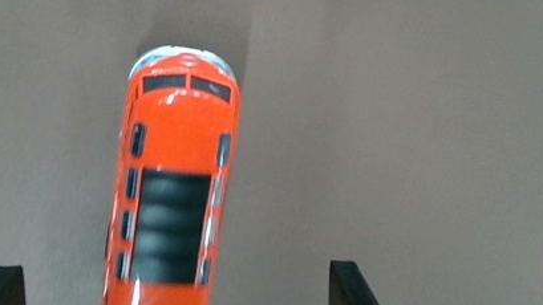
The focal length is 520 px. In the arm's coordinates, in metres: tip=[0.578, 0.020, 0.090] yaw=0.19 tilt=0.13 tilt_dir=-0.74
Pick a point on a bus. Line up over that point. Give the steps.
Bus: pixel (170, 202)
Going straight down, the gripper lands at: (178, 210)
Gap right in the picture: about -0.003 m
Gap up in the picture: about 0.004 m
Picture right, in the arm's axes = (cos(yaw), sin(yaw)) = (cos(0.19), sin(0.19)) = (0.982, 0.189)
Picture up, in the arm's axes = (-sin(yaw), cos(yaw)) = (-0.189, 0.982)
Move = gap right * picture right + gap up * picture up = -0.003 * (0.982, 0.189) + 0.004 * (-0.189, 0.982) = (-0.004, 0.003) m
Goal = tip + move = (0.578, 0.020) + (-0.004, 0.003) = (0.574, 0.023) m
Distance to move = sqrt((-0.004)^2 + 0.003^2) = 0.005 m
Lined up before moving (within 0.02 m)? 0.005 < 0.02, so yes
